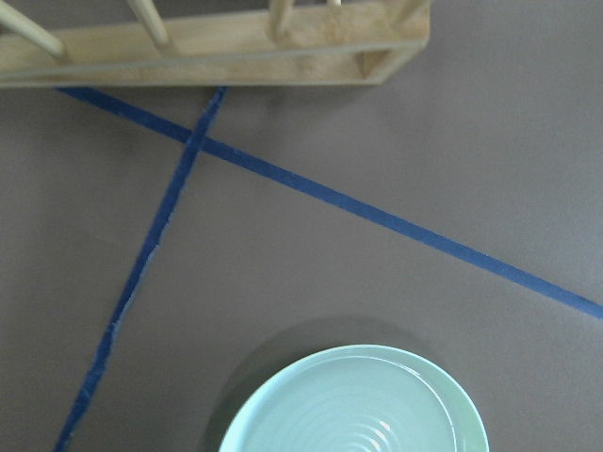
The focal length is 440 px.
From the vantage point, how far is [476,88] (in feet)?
0.97

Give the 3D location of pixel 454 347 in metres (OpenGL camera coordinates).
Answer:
(0.105, -0.081, -0.301)

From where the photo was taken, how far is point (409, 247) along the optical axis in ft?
0.96

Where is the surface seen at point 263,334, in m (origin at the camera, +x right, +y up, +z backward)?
(-0.025, -0.070, -0.288)

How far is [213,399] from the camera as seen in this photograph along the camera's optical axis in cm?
28.7

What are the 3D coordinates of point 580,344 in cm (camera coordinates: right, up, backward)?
(19.7, -8.2, -30.9)

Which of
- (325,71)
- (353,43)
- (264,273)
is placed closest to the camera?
(353,43)

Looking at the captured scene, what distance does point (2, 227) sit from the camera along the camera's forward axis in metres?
0.27

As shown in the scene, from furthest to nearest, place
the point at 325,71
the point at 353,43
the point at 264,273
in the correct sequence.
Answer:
1. the point at 264,273
2. the point at 325,71
3. the point at 353,43

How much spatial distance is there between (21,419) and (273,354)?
0.16 metres

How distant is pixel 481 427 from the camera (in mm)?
294

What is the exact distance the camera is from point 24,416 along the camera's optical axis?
0.28 meters

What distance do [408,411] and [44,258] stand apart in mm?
258

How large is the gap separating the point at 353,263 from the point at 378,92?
0.371ft

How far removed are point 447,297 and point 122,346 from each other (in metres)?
0.22

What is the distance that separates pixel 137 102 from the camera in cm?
27.4

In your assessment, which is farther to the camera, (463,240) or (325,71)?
(463,240)

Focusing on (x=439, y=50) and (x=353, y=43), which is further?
(x=439, y=50)

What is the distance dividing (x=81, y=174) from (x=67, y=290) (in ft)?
0.24

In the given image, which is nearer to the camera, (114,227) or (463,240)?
(114,227)

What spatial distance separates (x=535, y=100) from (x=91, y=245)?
1.014 feet

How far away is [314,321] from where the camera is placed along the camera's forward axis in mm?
290

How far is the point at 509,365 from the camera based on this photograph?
0.999 feet
